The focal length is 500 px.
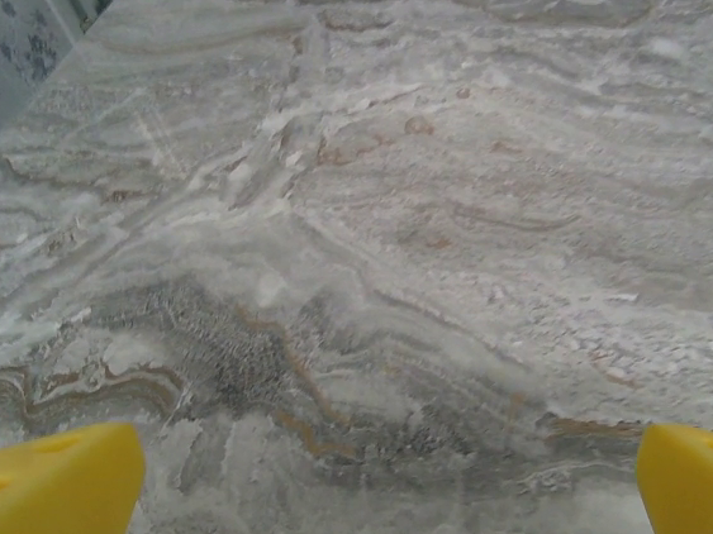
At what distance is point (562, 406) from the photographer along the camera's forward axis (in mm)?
144

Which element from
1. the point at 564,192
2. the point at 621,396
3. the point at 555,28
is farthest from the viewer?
the point at 555,28

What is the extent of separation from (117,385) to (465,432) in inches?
4.59

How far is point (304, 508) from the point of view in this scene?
137 mm

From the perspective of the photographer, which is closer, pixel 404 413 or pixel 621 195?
pixel 404 413

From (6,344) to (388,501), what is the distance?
0.502 feet

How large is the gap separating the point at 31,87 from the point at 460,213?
1.240ft

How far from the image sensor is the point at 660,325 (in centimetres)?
15.4

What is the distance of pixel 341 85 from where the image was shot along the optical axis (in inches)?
10.61

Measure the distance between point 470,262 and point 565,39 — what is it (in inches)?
6.62

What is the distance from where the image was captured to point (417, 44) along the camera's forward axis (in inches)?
11.23

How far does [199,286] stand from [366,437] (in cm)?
8.9

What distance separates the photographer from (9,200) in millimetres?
246

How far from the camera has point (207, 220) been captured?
21.6 centimetres

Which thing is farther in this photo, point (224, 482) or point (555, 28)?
point (555, 28)

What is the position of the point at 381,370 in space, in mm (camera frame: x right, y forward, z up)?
(8, 160, -33)

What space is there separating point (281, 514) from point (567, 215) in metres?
0.145

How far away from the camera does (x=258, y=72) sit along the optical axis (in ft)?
0.953

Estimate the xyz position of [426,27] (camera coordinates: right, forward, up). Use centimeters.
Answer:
(4.2, 29.8, 14.6)

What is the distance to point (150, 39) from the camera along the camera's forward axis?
0.339 metres

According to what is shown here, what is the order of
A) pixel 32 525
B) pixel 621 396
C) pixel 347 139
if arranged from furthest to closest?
pixel 347 139 > pixel 621 396 > pixel 32 525

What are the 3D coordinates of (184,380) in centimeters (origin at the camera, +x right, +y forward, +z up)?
(-5.8, 16.9, -3.8)

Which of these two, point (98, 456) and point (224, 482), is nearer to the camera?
point (98, 456)
